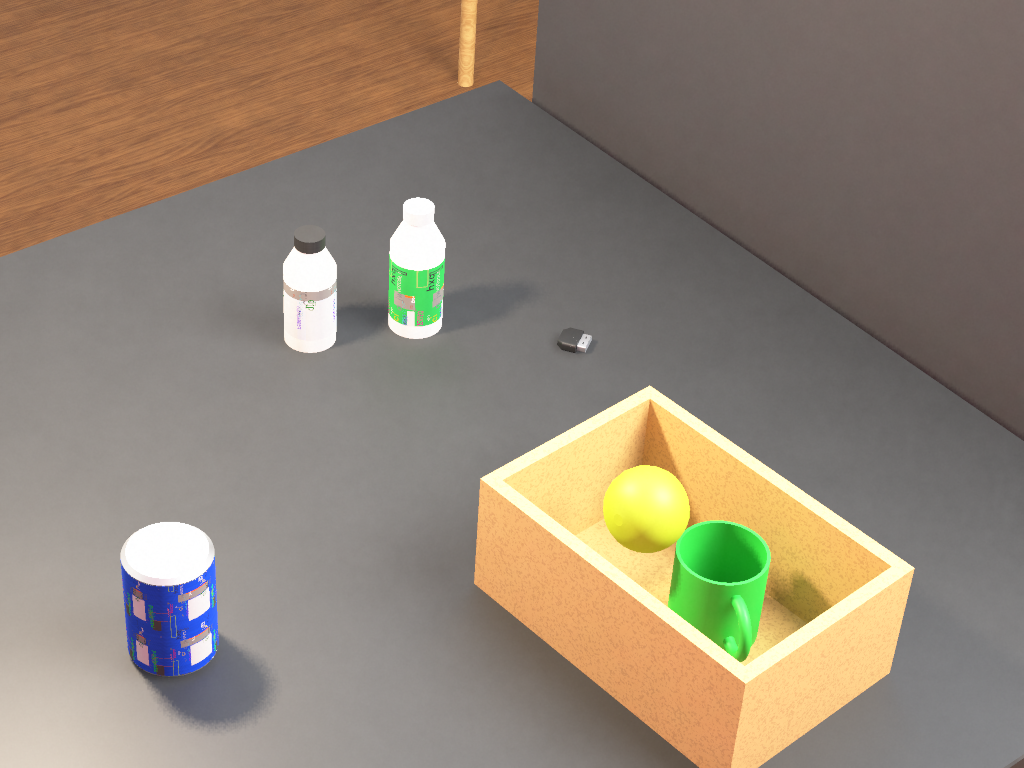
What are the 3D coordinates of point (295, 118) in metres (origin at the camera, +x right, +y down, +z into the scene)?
(-0.376, -0.461, 3.659)

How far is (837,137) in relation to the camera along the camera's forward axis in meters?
2.164

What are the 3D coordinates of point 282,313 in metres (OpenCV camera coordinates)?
(-0.230, -0.071, 2.111)

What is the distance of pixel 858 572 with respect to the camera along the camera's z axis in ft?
5.654

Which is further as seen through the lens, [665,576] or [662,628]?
[665,576]

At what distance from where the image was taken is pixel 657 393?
184.8 centimetres

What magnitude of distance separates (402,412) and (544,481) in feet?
0.824

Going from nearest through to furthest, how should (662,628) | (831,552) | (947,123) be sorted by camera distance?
(662,628) → (831,552) → (947,123)

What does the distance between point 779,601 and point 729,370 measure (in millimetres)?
329

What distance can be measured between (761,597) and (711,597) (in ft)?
0.165

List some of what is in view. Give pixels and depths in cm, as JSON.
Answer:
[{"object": "bottle", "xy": [416, 273], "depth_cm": 204.0}, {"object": "can", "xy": [170, 598], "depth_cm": 165.6}]

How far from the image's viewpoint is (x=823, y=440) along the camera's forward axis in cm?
200.0

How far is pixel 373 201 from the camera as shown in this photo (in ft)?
7.475

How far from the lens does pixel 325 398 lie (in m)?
2.008

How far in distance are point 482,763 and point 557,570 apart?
16.8 centimetres

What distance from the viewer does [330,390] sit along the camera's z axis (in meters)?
2.018

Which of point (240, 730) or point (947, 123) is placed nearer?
point (240, 730)

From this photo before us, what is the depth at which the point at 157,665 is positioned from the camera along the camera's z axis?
170.2cm
